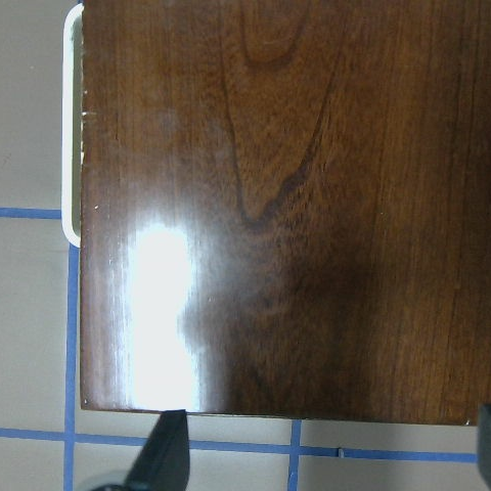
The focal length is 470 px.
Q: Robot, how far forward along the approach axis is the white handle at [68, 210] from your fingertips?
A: 178 millimeters
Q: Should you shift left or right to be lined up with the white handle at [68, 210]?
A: left
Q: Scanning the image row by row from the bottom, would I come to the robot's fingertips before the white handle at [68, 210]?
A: yes
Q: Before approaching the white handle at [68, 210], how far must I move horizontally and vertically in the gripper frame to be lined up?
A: left by 170 millimeters / up by 64 millimeters
